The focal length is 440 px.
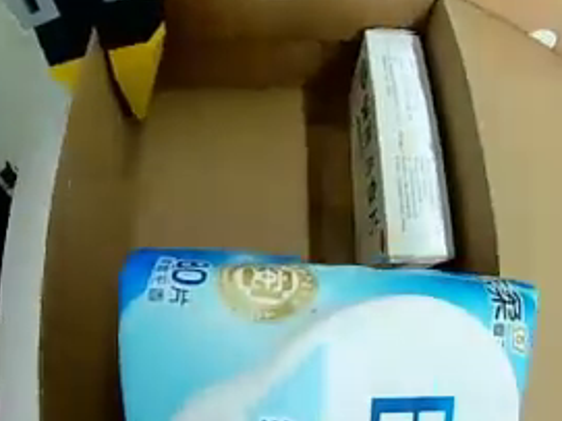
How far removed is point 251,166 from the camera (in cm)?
24.3

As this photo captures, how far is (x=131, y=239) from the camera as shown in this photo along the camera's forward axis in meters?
0.22

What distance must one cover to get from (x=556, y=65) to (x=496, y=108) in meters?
0.09

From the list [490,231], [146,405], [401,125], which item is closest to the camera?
[146,405]

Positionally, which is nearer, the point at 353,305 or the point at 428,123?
the point at 353,305

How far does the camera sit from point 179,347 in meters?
0.07

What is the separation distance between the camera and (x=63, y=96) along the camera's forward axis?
0.850 ft

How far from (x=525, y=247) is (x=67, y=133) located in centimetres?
17.5

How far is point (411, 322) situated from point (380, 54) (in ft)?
0.52

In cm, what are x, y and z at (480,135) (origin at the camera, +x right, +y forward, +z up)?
(7.5, 15.5, 3.1)

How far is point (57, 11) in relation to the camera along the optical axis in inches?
6.27

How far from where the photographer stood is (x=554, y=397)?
0.13m

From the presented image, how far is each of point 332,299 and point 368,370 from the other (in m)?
0.01

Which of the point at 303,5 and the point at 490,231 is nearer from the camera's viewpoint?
the point at 490,231

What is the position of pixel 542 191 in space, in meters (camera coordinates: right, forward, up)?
(0.108, 0.159, 0.012)

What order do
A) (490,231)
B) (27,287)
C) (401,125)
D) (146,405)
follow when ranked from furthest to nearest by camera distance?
(27,287) > (401,125) > (490,231) > (146,405)

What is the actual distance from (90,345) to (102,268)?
3.6cm

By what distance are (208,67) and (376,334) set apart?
20.4 centimetres

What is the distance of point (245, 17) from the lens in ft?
0.66

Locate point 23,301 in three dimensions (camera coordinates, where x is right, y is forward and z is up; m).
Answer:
(-0.144, 0.210, -0.045)

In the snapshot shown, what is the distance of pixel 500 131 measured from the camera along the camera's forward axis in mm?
160

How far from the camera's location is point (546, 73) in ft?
0.65
